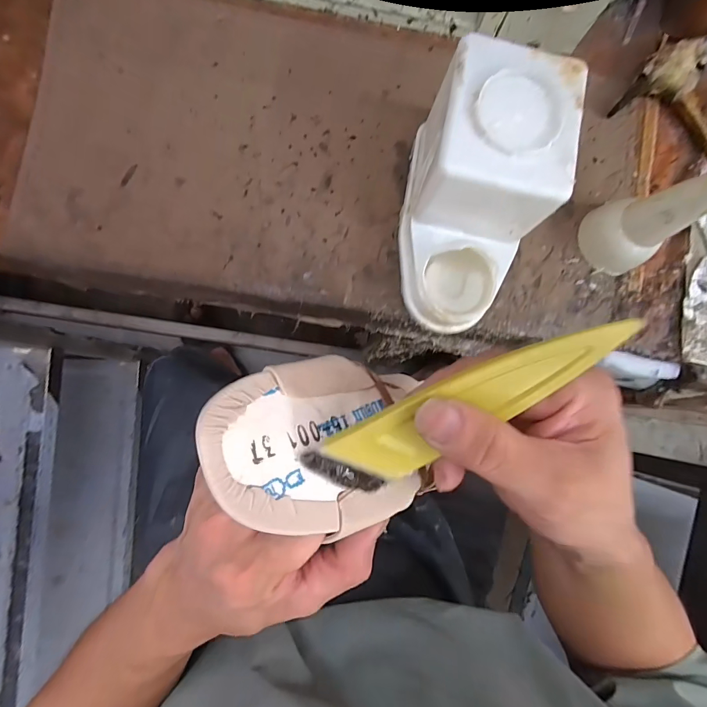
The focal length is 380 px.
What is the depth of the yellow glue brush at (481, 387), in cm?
15.5
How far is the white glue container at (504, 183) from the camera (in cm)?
32.2
